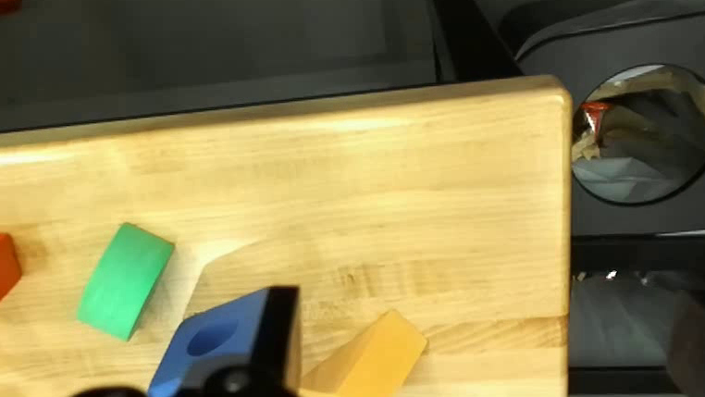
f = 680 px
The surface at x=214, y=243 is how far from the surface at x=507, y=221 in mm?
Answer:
Roughly 194 mm in a straight line.
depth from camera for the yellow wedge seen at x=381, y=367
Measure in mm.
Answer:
I'd say 450 mm.
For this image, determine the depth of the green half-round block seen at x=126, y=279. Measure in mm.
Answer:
Its depth is about 430 mm.
